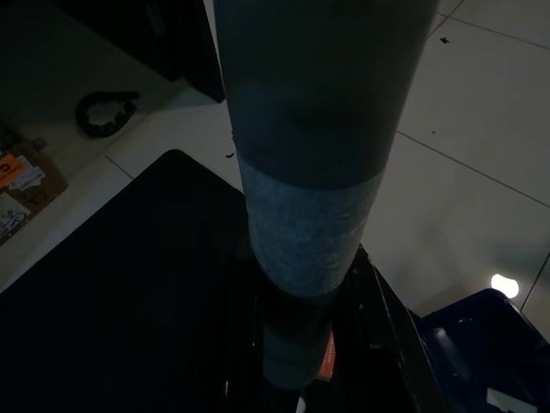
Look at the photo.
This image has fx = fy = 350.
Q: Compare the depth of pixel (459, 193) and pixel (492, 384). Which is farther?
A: Pixel (459, 193)
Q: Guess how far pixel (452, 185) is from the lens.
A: 0.873 m
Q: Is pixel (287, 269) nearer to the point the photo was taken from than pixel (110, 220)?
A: Yes
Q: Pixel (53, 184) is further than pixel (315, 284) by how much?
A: 0.902 m
